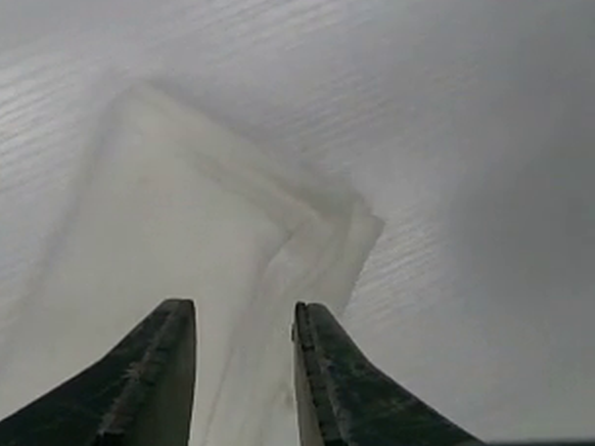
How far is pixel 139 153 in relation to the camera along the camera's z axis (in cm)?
24.5

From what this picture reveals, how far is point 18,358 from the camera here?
0.247 meters

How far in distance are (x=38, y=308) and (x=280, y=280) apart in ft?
0.264

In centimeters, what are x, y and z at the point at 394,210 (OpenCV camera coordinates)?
(3.3, -0.4, 26.6)

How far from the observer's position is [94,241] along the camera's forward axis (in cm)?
24.6

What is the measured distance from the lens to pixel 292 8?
0.248 meters

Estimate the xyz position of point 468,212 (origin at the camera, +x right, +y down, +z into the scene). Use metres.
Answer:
(0.060, -0.004, 0.272)

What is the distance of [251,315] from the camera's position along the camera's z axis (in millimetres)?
261

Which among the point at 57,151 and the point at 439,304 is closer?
the point at 57,151

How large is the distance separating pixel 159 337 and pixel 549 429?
218mm

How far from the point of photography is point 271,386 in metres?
0.266

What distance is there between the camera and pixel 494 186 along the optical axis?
273mm

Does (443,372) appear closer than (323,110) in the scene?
No

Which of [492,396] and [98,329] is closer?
[98,329]

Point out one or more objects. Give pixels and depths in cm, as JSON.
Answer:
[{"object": "napkin", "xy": [212, 212], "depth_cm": 25.3}]

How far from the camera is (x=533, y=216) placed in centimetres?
27.8

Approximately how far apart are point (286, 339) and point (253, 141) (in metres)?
0.069

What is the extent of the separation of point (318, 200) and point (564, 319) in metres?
0.106
